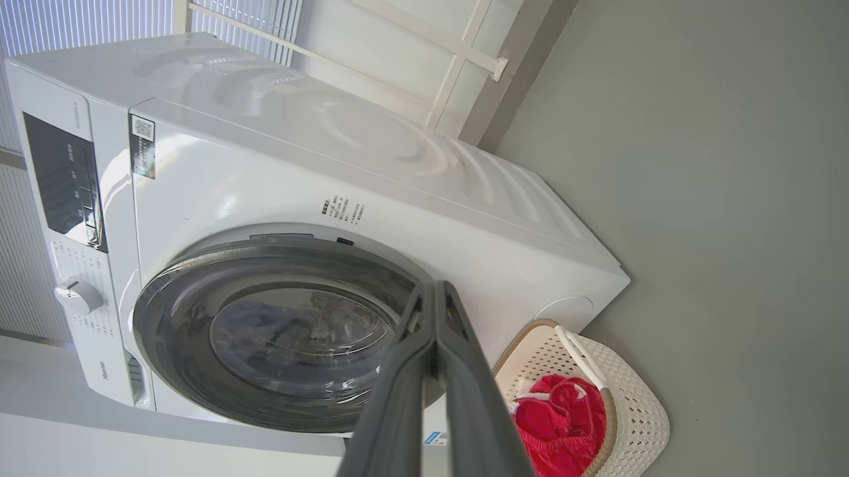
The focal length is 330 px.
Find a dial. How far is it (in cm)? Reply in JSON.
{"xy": [79, 296], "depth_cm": 40.3}
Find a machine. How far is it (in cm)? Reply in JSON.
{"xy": [332, 165], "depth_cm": 38.6}
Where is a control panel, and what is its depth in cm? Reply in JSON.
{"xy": [64, 179], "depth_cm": 33.8}
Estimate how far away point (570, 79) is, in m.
0.77
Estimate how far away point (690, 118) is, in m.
0.46
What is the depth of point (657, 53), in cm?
53.6
